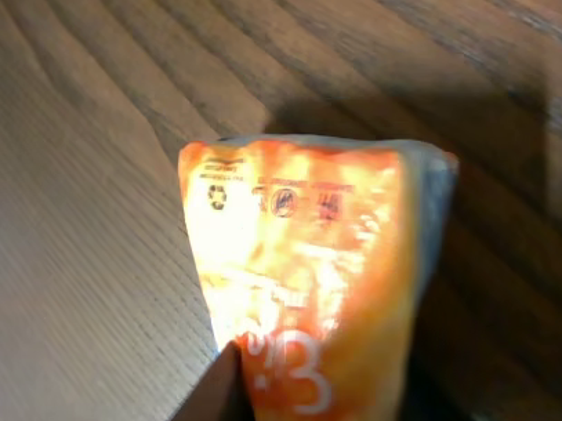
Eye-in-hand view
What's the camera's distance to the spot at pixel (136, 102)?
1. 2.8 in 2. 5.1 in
2
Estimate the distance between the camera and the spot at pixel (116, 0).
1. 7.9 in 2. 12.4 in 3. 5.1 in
3
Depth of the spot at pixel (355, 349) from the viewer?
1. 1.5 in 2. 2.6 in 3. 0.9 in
2
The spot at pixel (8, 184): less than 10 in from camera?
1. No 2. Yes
2
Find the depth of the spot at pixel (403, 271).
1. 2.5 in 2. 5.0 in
1
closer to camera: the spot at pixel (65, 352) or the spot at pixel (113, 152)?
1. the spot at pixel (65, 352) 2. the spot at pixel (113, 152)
2
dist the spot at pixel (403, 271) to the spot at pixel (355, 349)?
0.5 in
